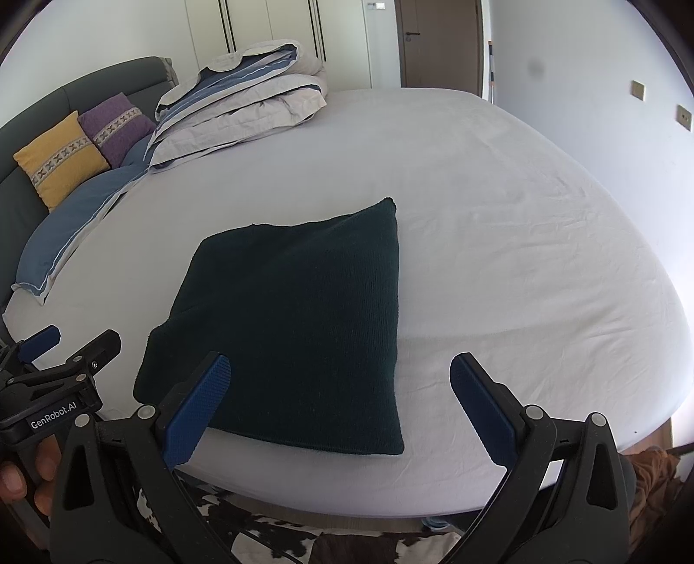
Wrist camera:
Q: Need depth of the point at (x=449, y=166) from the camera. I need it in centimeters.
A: roughly 50.6 centimeters
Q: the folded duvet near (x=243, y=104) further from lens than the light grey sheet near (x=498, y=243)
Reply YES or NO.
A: YES
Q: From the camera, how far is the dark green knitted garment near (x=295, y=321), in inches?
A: roughly 10.1 inches
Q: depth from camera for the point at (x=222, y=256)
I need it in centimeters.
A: roughly 33.4 centimeters
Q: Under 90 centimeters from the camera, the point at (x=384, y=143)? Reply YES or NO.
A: YES
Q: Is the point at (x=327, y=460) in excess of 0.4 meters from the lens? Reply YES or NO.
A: NO
